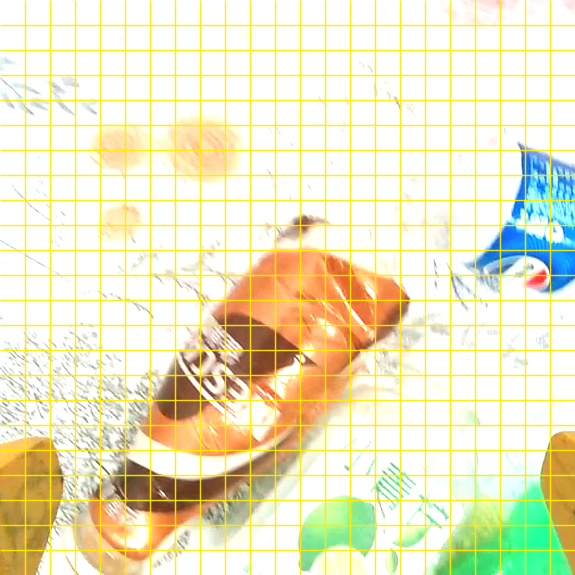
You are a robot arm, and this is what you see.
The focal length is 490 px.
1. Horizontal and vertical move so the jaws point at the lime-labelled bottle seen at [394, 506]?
3.5 cm right / 7.7 cm down
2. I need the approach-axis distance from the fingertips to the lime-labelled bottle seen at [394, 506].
5.3 cm
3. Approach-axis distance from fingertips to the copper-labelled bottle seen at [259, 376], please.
6.3 cm
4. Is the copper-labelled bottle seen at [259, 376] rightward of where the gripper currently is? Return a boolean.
false
